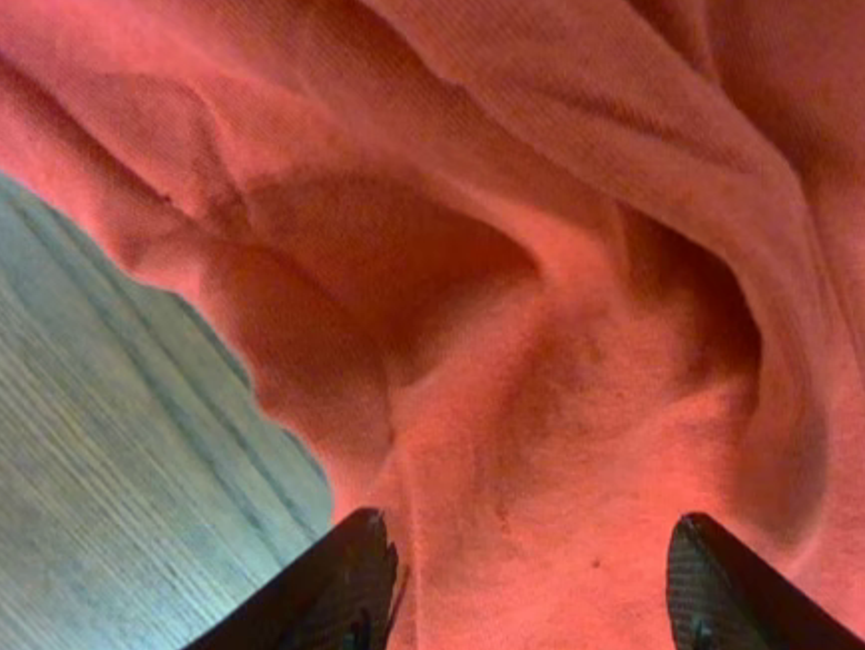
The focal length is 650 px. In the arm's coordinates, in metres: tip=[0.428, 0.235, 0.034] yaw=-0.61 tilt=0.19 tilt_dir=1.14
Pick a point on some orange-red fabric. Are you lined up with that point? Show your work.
Orange-red fabric: at (656, 236)
Going straight down, the gripper lands at: (534, 432)
Gap right in the image ≈ 0.022 m
Gap up in the image ≈ 0.040 m
Image right, in the arm's axes = (cos(yaw), sin(yaw)) = (cos(-0.61), sin(-0.61)) = (0.820, -0.573)
Image up, in the arm's axes = (-sin(yaw), cos(yaw)) = (0.573, 0.820)
Move = gap right × image right + gap up × image up = 0.022 × (0.820, -0.573) + 0.040 × (0.573, 0.820) = (0.041, 0.020) m
New position = tip + move = (0.428, 0.235) + (0.041, 0.020) = (0.469, 0.255) m
Length of the move = √(0.041² + 0.020²) = 0.046 m
Lined up (within 0.02 m)? 0.046 ≥ 0.02, so no
